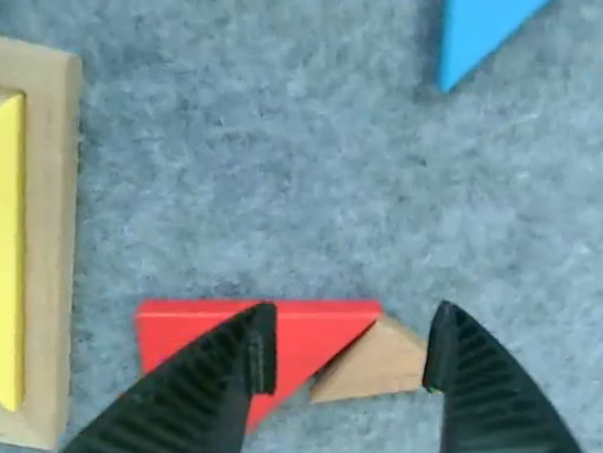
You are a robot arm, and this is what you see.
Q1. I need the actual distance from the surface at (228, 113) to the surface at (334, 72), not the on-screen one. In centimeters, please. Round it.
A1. 3 cm

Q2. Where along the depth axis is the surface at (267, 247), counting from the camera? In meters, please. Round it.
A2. 0.16 m

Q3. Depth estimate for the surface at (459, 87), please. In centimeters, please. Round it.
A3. 14 cm

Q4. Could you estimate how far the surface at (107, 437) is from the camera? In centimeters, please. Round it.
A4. 9 cm

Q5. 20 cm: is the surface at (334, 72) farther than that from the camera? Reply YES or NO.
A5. NO

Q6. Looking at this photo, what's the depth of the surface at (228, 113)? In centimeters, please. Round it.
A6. 14 cm

